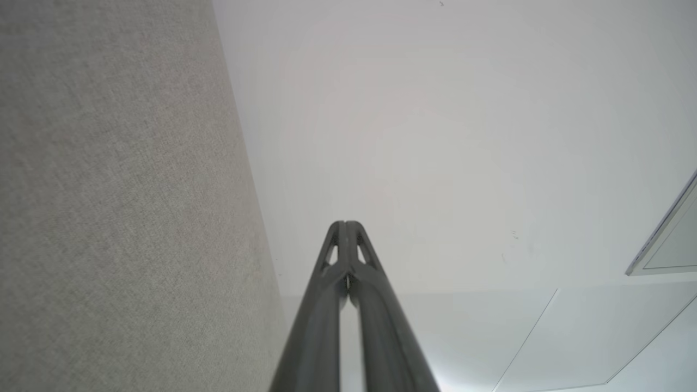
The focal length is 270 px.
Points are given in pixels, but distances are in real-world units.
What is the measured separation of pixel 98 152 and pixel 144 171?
31 millimetres

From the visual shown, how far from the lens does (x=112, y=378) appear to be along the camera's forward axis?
143mm

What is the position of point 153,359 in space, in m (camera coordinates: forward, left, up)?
(0.170, 0.130, -0.114)

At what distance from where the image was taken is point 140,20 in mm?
180

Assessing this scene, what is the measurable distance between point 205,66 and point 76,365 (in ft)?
0.814

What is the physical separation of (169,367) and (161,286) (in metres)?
0.059

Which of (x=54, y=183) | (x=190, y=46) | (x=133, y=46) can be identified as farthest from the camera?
(x=190, y=46)

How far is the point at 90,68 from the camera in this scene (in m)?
0.142

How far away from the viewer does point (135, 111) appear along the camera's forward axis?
171mm

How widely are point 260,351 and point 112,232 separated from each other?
0.240m

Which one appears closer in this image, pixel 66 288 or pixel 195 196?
pixel 66 288

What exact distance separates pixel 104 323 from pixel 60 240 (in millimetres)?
53

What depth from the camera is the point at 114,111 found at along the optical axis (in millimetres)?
156

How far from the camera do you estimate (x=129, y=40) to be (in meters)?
0.170

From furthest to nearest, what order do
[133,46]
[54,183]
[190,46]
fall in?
[190,46] > [133,46] > [54,183]

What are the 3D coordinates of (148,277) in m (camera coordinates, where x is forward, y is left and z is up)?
(0.172, 0.132, -0.059)

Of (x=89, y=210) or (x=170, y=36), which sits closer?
(x=89, y=210)

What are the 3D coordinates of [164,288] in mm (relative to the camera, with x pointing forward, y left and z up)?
(183, 129, -71)

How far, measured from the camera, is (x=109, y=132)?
153 mm

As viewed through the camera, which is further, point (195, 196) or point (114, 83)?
point (195, 196)

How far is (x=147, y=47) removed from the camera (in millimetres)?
185

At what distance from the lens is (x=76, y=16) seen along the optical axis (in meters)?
0.135
